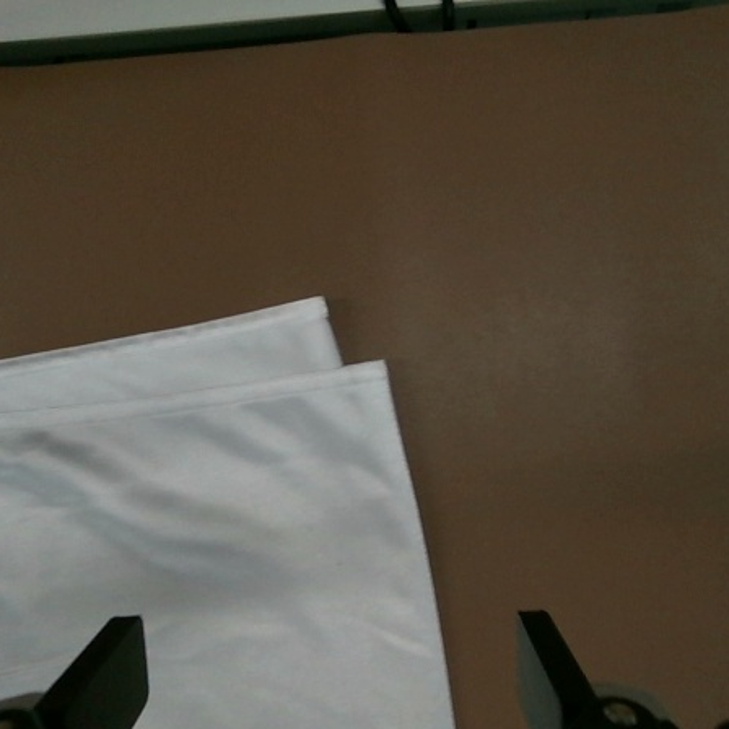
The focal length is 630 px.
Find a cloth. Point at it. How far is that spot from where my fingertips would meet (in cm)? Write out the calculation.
Where the fingertips would meet: at (333, 622), depth ≈ 16.4 cm
Cloth: at (285, 340), depth ≈ 33.9 cm
Forward = object depth - fingertip depth = 33.9 - 16.4 = 17.5 cm
Right of the fingertips ≈ -3.7 cm
Down from the fingertips ≈ -8.8 cm
Distance = √(forward² + right² + down²) = √(17.5² + (-3.7)² + (-8.8)²) = 19.9 cm
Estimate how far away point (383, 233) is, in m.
0.346
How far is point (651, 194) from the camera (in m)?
0.353
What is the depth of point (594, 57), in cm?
35.2
